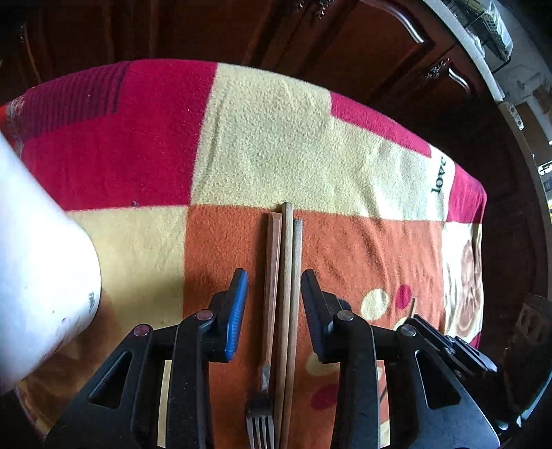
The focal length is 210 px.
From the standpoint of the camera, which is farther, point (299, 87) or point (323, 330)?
point (299, 87)

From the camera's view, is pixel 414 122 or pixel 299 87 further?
pixel 414 122

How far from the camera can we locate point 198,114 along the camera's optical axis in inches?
4.96

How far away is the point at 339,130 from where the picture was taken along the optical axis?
161mm

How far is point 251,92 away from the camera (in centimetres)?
13.0

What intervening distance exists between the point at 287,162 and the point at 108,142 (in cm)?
14.0

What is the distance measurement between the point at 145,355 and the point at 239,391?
0.109 meters

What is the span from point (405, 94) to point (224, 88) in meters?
0.707

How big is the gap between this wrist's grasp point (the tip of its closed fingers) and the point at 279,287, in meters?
0.024

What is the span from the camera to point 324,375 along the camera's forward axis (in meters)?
0.147

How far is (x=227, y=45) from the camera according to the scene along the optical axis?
1.259 feet

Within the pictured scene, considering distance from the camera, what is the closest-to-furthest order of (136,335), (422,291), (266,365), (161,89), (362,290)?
(136,335), (161,89), (266,365), (362,290), (422,291)

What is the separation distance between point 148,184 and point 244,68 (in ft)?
0.362

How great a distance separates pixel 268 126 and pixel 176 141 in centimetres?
6.7

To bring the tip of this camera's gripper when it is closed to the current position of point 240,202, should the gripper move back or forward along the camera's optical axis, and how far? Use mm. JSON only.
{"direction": "forward", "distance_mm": 24}

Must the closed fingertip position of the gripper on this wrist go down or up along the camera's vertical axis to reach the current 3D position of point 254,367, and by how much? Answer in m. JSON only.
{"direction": "down", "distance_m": 0.070}

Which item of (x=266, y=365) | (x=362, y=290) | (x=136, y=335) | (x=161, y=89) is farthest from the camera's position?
(x=362, y=290)

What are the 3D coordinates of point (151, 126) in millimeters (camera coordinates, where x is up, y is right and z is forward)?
(69, -84, 119)

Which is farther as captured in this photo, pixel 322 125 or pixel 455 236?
pixel 455 236

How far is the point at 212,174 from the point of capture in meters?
0.144

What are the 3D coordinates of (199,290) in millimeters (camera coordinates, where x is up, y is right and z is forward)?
(-44, -50, 135)

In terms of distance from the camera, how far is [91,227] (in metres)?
0.114

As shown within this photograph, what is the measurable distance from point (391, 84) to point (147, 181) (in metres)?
0.715

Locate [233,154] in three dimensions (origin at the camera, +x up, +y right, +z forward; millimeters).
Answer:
(51, -28, 144)

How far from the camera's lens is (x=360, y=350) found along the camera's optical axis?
60 mm

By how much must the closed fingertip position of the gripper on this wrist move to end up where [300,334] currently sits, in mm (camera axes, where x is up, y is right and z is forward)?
(-50, 21, 19)

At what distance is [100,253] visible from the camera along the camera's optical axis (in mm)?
114
